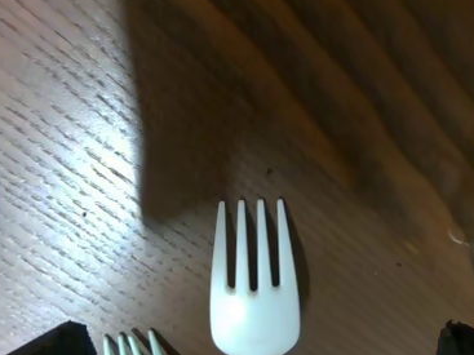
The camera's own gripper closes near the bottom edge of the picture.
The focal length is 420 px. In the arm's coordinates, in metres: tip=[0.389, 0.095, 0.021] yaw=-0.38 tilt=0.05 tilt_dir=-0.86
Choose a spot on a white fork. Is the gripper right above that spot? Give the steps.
White fork: pixel (255, 315)
Spot straight below the gripper: (253, 275)
Offset right in the image ~ 0.001 m
Offset up in the image ~ -0.013 m
Image right, in the arm's axes = (cos(yaw), sin(yaw)) = (cos(-0.38), sin(-0.38)) = (0.929, -0.371)
Image up, in the arm's axes = (-sin(yaw), cos(yaw)) = (0.371, 0.929)
Move = offset right * image right + offset up * image up = 0.001 * (0.929, -0.371) + (-0.013) * (0.371, 0.929) = (-0.004, -0.012) m
Target = tip + move = (0.389, 0.095) + (-0.004, -0.012) = (0.385, 0.083) m
Length of the move = sqrt((-0.004)**2 + (-0.012)**2) = 0.013 m
Lined up (within 0.02 m)? 0.013 < 0.02, so yes
